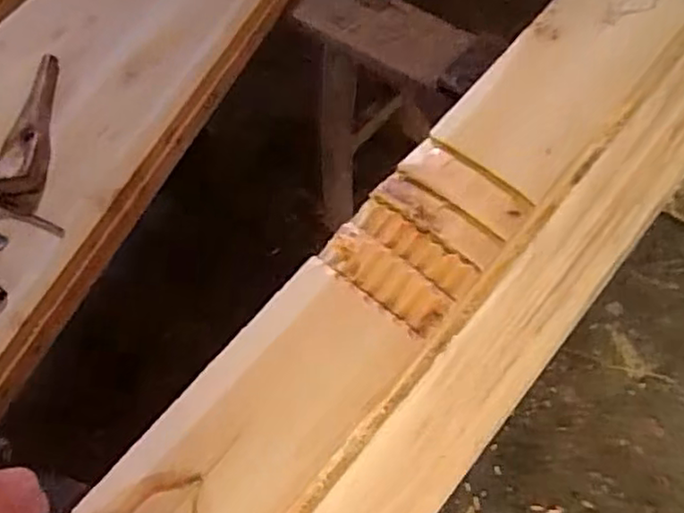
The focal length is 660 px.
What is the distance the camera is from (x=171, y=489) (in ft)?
0.986

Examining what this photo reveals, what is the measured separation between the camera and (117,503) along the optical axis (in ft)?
0.987

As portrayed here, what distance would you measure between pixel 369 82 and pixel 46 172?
2.136 ft

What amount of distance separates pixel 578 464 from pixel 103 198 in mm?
1033

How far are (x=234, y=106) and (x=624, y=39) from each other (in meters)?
1.580

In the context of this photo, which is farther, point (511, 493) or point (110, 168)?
point (511, 493)

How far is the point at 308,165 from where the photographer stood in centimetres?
192.8

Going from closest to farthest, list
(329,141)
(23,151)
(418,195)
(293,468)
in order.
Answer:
(293,468) < (418,195) < (23,151) < (329,141)

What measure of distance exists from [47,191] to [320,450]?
840mm

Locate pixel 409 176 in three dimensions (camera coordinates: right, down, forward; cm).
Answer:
(3.6, -4.3, 34.8)

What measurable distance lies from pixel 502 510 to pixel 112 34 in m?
1.192

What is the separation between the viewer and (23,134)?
3.335ft

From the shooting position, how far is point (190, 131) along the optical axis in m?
1.078

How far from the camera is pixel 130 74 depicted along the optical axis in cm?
118.0

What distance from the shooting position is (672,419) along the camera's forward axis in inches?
54.14

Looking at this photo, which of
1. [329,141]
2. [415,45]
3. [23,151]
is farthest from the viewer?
[329,141]

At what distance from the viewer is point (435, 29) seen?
4.044 ft

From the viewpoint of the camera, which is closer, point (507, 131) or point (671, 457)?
point (507, 131)

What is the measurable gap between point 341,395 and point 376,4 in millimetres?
1110

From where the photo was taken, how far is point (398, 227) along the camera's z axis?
337 millimetres

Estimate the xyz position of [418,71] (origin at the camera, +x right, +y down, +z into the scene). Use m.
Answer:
(0.150, -0.364, 1.285)

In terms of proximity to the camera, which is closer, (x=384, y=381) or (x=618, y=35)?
(x=384, y=381)

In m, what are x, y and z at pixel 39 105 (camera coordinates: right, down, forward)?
(-0.500, -0.251, 1.070)
